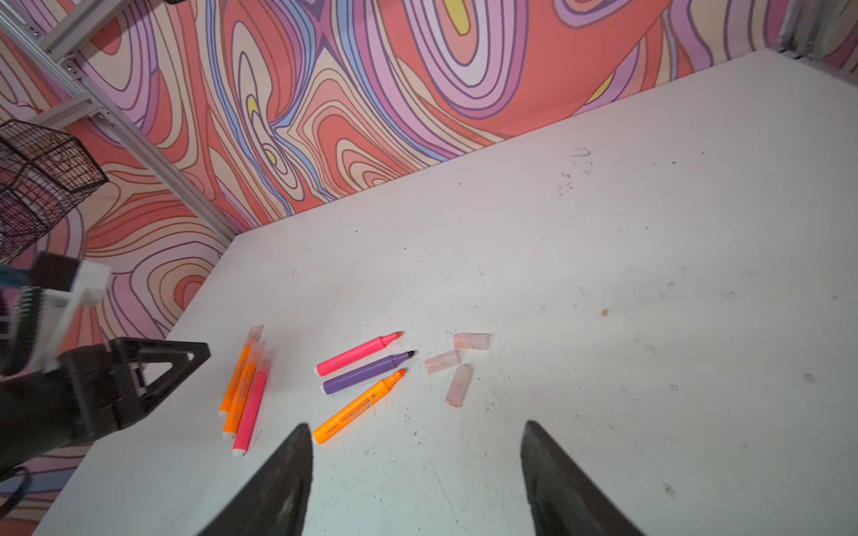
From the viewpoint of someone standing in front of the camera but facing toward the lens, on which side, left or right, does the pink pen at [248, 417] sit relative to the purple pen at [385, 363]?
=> right
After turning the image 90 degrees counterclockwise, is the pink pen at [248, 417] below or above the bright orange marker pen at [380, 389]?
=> below
